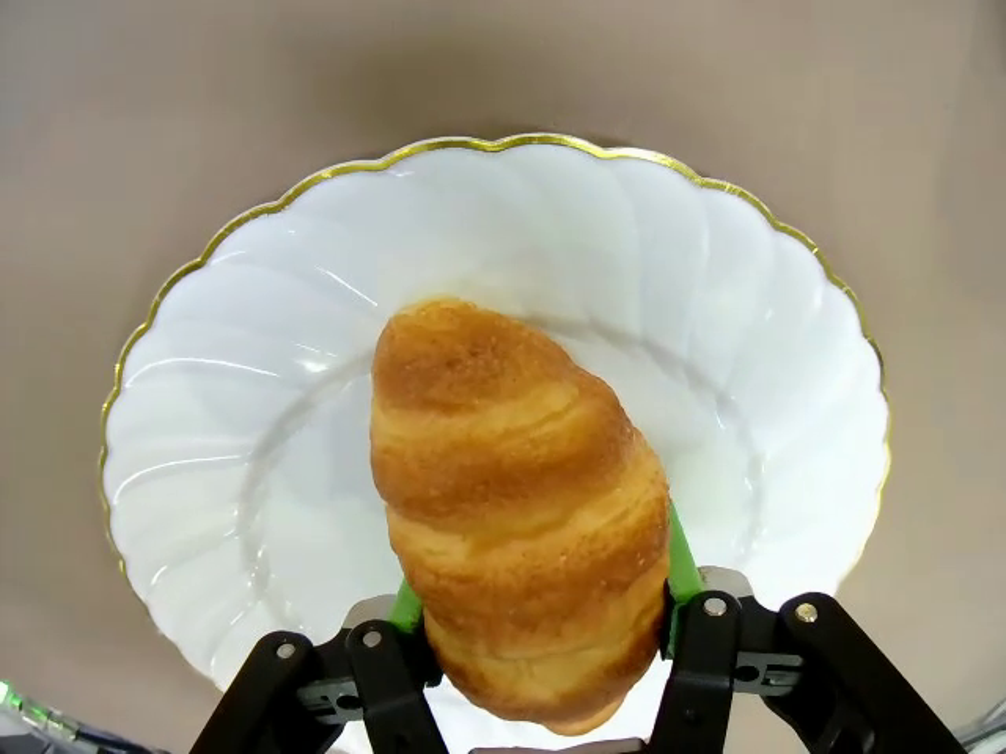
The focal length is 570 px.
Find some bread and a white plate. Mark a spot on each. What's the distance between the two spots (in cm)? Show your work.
Bread: at (519, 509), depth ≈ 9.8 cm
White plate: at (285, 362), depth ≈ 11.5 cm
Gap in the image plane ≈ 5.6 cm
Depth gap = 11.5 - 9.8 = 1.7 cm
Distance = sqrt(gap in the image plane^2 + depth gap^2) = sqrt(5.6^2 + 1.7^2) = 5.9 cm
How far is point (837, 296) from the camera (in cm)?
11.3
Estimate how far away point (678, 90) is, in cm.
10.4
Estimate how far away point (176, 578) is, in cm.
14.0
